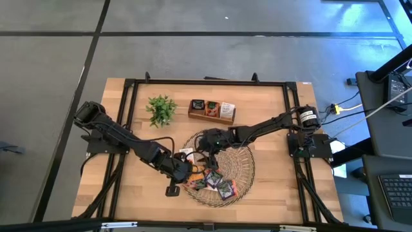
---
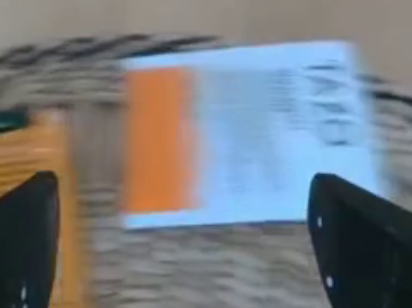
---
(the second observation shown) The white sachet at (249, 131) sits 18.7 cm from the camera.
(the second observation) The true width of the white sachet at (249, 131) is 8.3 cm.
